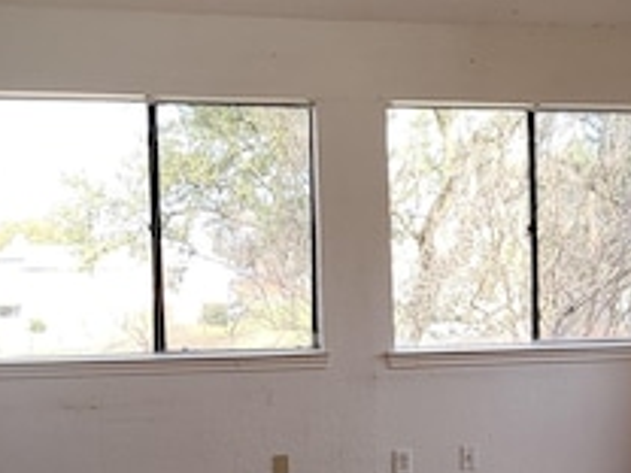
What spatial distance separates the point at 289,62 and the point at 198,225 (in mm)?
869

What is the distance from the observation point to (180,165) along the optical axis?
4.28 metres

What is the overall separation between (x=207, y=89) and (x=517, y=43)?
1.49 m

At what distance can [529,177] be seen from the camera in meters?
4.39

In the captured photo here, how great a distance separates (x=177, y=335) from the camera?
427 cm

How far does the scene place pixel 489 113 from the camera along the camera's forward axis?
4426 mm

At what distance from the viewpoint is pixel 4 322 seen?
14.0 ft

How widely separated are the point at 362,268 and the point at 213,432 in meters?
1.03

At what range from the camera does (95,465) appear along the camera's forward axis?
4.16m

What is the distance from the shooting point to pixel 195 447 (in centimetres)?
418

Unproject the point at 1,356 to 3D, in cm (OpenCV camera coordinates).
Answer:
(-140, 56, 424)

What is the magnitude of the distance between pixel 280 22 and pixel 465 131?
1.02m

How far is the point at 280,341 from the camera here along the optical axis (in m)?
4.29

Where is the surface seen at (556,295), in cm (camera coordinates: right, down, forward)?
(122, 30, 439)

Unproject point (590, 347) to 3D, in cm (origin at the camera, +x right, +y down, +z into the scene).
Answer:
(138, 55, 431)

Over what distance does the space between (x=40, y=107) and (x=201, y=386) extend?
1.46m

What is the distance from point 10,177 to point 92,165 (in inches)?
14.2

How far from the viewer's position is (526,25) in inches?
171
